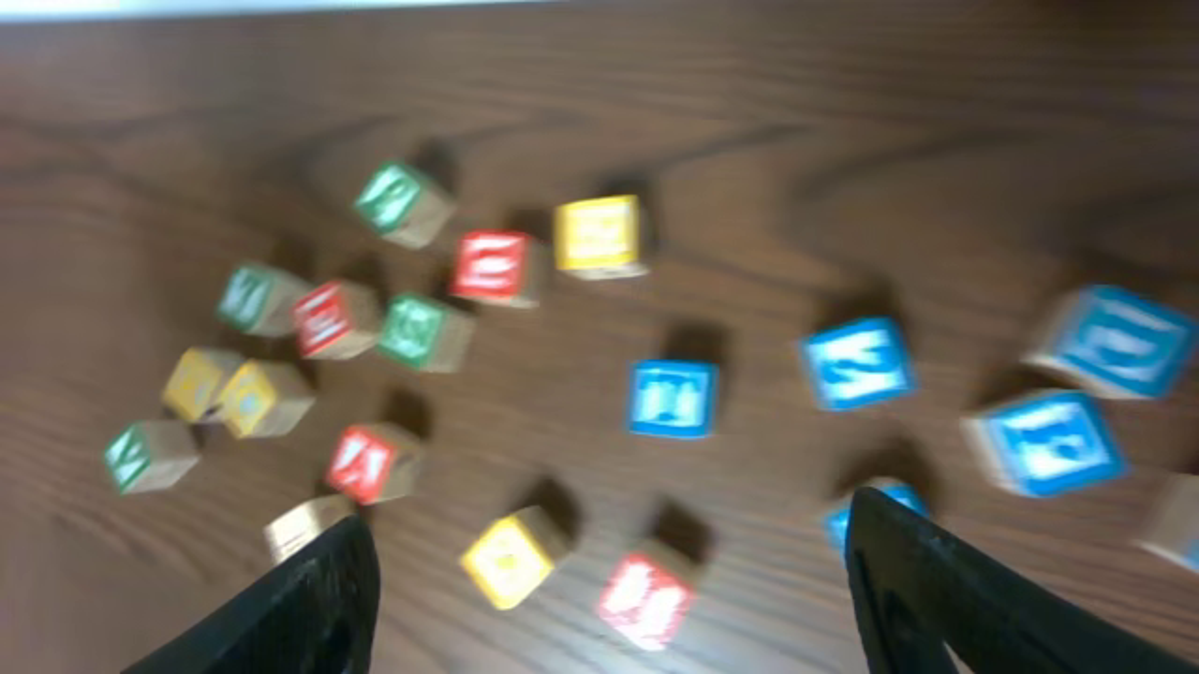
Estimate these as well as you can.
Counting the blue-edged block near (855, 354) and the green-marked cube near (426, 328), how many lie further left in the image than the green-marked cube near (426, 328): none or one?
none

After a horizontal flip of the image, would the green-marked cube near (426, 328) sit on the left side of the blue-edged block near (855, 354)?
no

